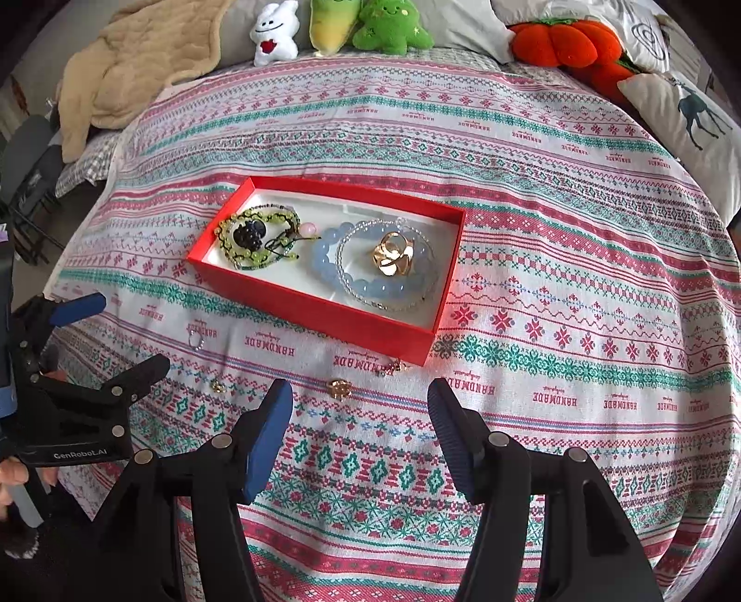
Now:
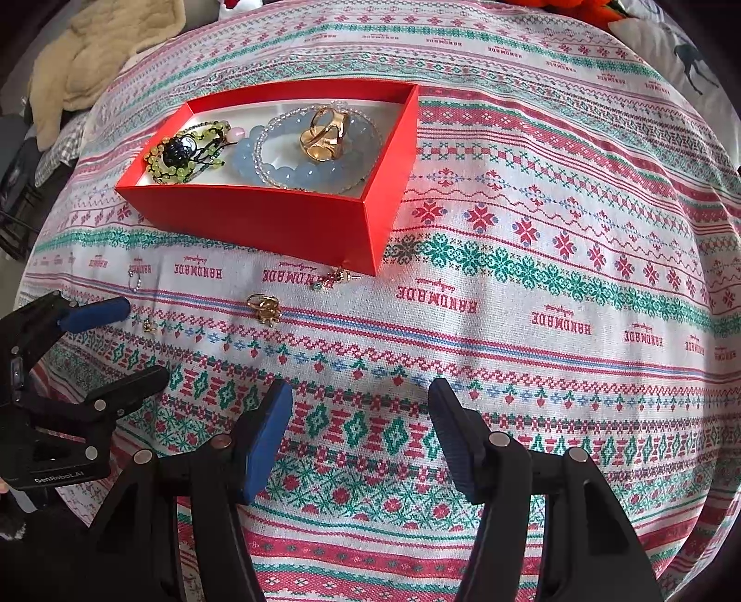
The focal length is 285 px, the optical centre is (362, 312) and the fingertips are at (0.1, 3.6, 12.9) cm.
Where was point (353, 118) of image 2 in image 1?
[415, 241]
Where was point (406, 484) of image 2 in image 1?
[442, 513]
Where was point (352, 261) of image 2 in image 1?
[407, 356]
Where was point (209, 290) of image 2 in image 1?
[281, 364]
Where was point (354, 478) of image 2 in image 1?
[406, 511]
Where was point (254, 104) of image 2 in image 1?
[318, 198]
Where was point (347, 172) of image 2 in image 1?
[411, 290]
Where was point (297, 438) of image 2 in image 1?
[364, 484]
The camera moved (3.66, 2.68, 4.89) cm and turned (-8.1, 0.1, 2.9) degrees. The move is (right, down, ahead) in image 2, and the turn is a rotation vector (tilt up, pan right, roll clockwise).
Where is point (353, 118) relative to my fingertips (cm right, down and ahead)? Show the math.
In image 1: (415, 241)
Lens distortion: too large to triangulate
Depth ~ 13.1 cm
Right of the camera ~ -0.5 cm
Down from the camera ~ -10.7 cm
From the fingertips = (right, down, depth) - fingertips = (-0.5, -10.7, 13.1) - (0.1, 3.6, 12.9) = (-0.6, -14.3, 0.2) cm
If I closed now, would that point be between the fingertips? no
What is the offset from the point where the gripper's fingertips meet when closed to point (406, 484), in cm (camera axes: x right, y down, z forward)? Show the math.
In image 1: (442, 513)
Lens distortion: too large to triangulate
Depth ~ 11.0 cm
Right of the camera ~ 2.0 cm
Down from the camera ~ 7.7 cm
From the fingertips = (right, down, depth) - fingertips = (2.0, 7.7, 11.0) - (0.1, 3.6, 12.9) = (1.9, 4.1, -1.9) cm
If I closed now, would that point be between the fingertips? no
